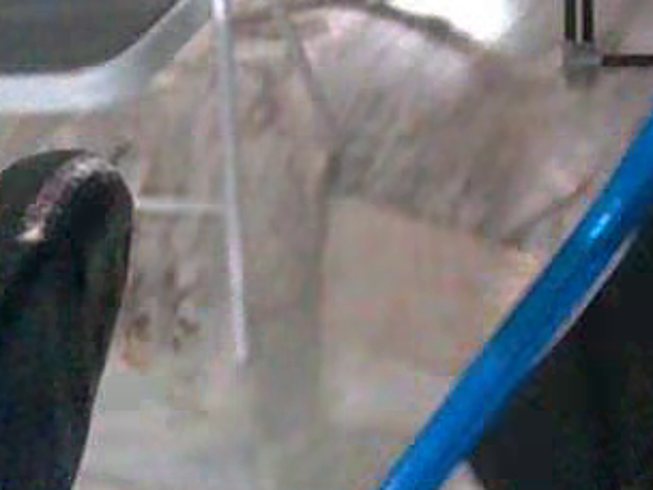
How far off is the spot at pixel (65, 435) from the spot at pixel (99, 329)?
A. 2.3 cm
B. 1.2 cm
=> B
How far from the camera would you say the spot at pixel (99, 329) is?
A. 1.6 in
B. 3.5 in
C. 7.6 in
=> B
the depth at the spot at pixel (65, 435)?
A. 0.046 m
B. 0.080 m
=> B
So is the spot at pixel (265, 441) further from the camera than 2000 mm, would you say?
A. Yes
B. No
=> B
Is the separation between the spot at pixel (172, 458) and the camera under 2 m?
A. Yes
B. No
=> A
